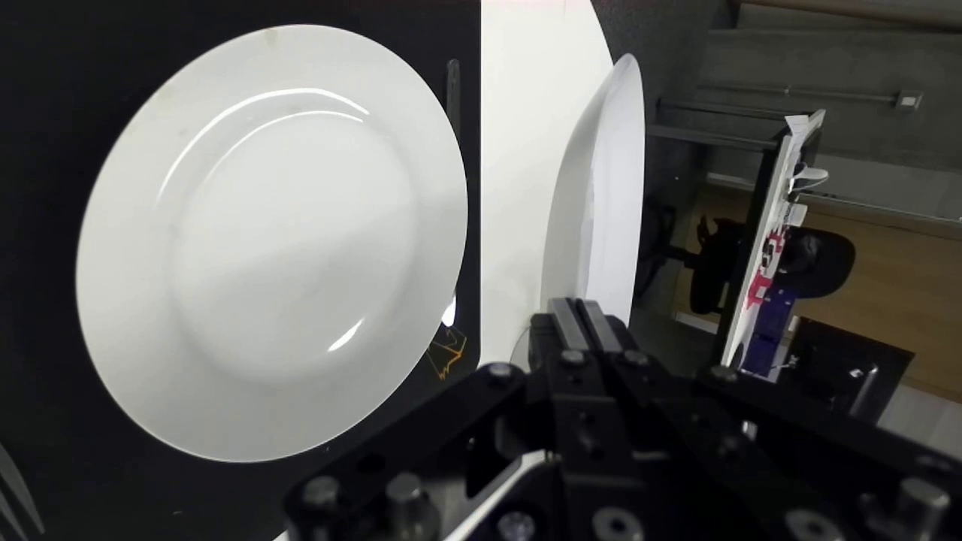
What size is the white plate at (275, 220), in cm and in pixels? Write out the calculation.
Physical size ≈ 22.7 cm
Edges: (170, 445), (372, 41)
Size in pixels = √((372 - 170)² + (445 - 41)²) = 452 px
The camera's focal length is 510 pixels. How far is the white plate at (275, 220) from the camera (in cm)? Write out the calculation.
Distance = focal length × physical size / size in pixels = 510 × 22.7 / 452 = 25.6 cm
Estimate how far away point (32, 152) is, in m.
0.196
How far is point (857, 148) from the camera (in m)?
2.681
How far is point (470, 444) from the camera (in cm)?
10.2
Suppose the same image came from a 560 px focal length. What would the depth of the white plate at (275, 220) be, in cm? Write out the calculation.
Distance = focal length × physical size / size in pixels = 560 × 22.7 / 452 = 28.1 cm
